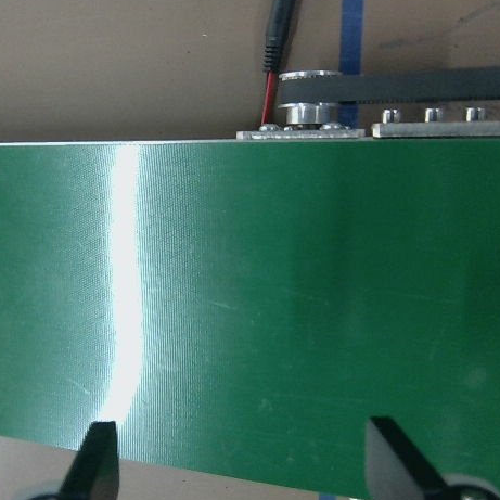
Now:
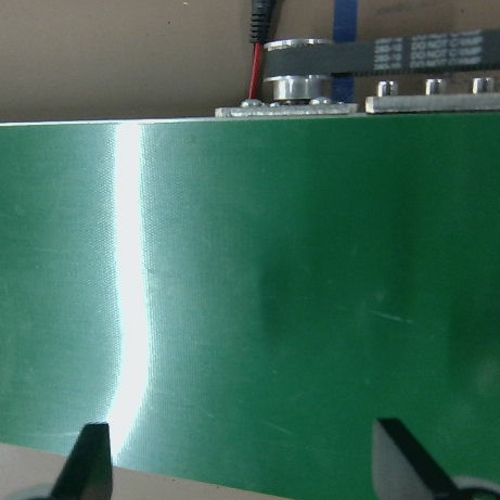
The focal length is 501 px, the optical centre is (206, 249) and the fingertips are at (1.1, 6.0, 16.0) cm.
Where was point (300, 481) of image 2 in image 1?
[300, 471]
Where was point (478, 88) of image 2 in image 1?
[471, 116]
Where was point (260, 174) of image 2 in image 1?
[274, 190]
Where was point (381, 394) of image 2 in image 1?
[376, 390]
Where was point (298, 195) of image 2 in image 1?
[309, 209]
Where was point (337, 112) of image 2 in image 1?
[347, 136]
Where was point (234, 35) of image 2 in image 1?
[248, 64]
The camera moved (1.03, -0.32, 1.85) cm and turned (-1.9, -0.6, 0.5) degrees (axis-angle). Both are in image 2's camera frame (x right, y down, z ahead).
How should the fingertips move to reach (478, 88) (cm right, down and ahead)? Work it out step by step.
Same point in image 1: (471, 116)
Lens distortion: small
Without the rotation = (471, 116) rotated by (1.9, 0.6, -0.5) degrees = (479, 95)
Shift in y = 95 - 88 = 7 px, too small to triangulate
Depth ≈ 15.9 cm
Right of the camera = (x - centre x) · depth / focal length = (478 - 206) · 15.9 / 501 = 8.6 cm
Down from the camera = (y - centre y) · depth / focal length = (88 - 249) · 15.9 / 501 = -5.1 cm
Offset = (right, down, depth) - fingertips = (8.6, -5.1, 15.9) - (1.1, 6.0, 16.0) = (7.5, -11.1, -0.1) cm
Between the fingers? no
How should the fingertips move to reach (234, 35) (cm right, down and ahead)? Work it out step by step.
Same point in image 1: (248, 64)
Lens distortion: small
Without the rotation = (248, 64) rotated by (1.9, 0.6, -0.5) degrees = (252, 44)
Shift in x = 252 - 234 = 18 px
Pixels from centre = 252 - 206 = 46 px
Depth = (focal length · move right - pixels from centre · move ahead) / shift = (501 · 1.03 - 46 · 1.85) / 18 = (516.03 - 85.1) / 18 = 430.93 / 18 = 23.9 cm
Right of the camera = (x - centre x) · depth / focal length = (234 - 206) · 23.9 / 501 = 1.3 cm
Down from the camera = (y - centre y) · depth / focal length = (35 - 249) · 23.9 / 501 = -10.2 cm
Offset = (right, down, depth) - fingertips = (1.3, -10.2, 23.9) - (1.1, 6.0, 16.0) = (0.2, -16.2, 7.9) cm
Between the fingers? no
